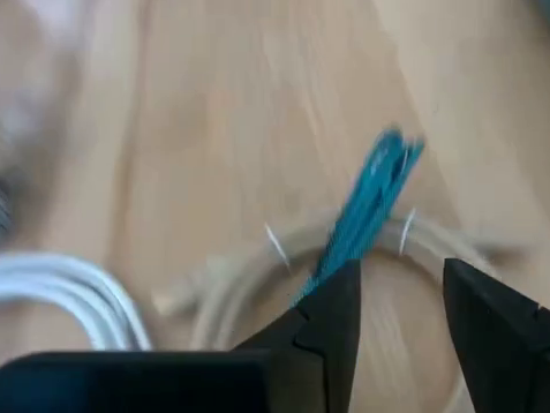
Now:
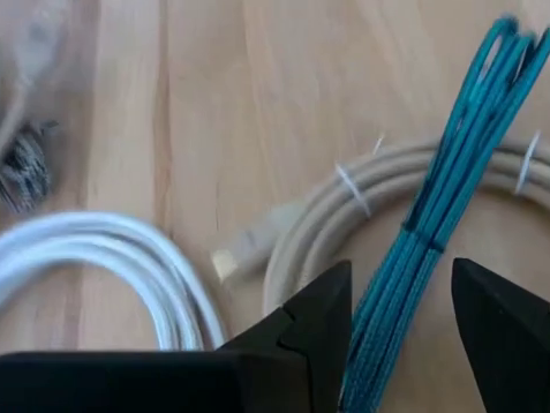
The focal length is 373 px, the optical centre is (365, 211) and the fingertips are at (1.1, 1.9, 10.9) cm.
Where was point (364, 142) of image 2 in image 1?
[292, 208]
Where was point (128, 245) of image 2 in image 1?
[81, 284]
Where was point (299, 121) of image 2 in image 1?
[241, 188]
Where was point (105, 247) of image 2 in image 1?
[60, 286]
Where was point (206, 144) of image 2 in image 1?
[161, 202]
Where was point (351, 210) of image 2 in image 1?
[272, 262]
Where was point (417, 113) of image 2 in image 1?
[335, 186]
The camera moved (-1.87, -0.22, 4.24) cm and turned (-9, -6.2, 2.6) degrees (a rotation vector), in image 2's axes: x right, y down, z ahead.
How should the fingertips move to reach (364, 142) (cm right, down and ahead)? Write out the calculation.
Match in image 1: (292, 208)
Lens distortion: small
Without the rotation = (292, 208) rotated by (9, 6.2, -2.6) degrees = (331, 152)
Shift in x = 331 - 364 = -33 px
Pixels from centre = 331 - 365 = -34 px
Depth = (focal length * move right - pixels from centre * move ahead) / shift = (373 * (-1.87) - (-34) * 4.24) / (-33) = (-697.51 - (-144.16)) / (-33) = -553.35 / (-33) = 16.8 cm
Right of the camera = (x - centre x) * depth / focal length = (364 - 365) * 16.8 / 373 = 0.0 cm
Down from the camera = (y - centre y) * depth / focal length = (142 - 211) * 16.8 / 373 = -3.1 cm
Offset = (right, down, depth) - fingertips = (0.0, -3.1, 16.8) - (1.1, 1.9, 10.9) = (-1.1, -5.0, 5.9) cm
Is that point where the fingertips would close? no
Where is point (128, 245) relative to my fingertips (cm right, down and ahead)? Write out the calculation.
Match in image 1: (81, 284)
Lens distortion: small, but there's too little parallax to triangulate reliably
Depth ~ 15.1 cm
Right of the camera = (x - centre x) * depth / focal length = (128 - 365) * 15.1 / 373 = -9.6 cm
Down from the camera = (y - centre y) * depth / focal length = (245 - 211) * 15.1 / 373 = 1.4 cm
Offset = (right, down, depth) - fingertips = (-9.6, 1.4, 15.1) - (1.1, 1.9, 10.9) = (-10.7, -0.5, 4.2) cm
Is that point where the fingertips would close? no
